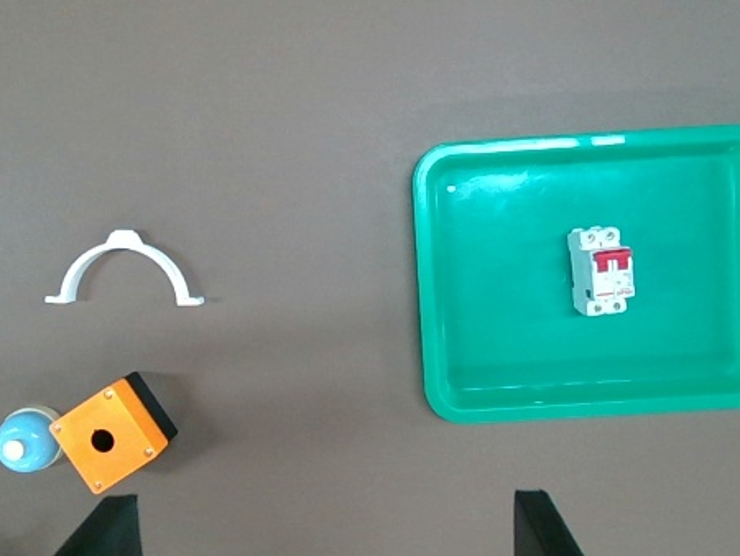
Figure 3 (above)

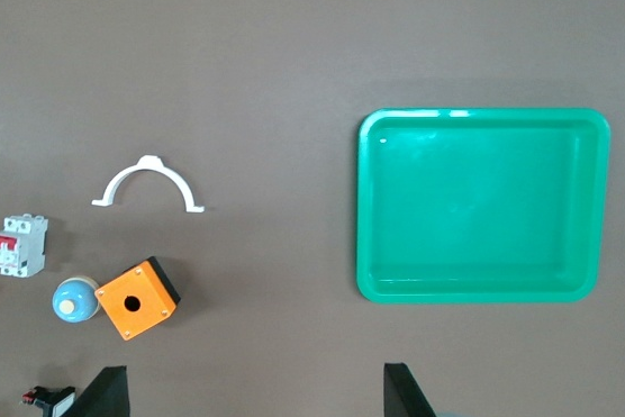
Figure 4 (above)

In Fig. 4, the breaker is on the left.
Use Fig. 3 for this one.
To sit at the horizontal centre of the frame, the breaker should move left.
